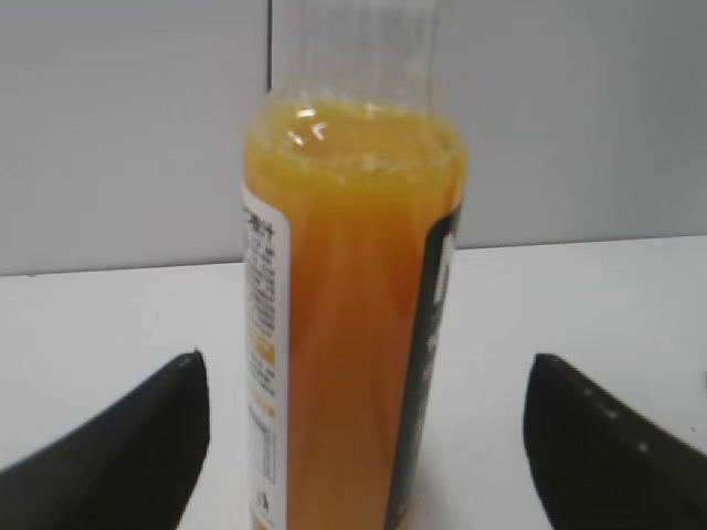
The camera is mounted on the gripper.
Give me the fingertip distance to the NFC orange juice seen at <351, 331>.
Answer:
0.013 m.
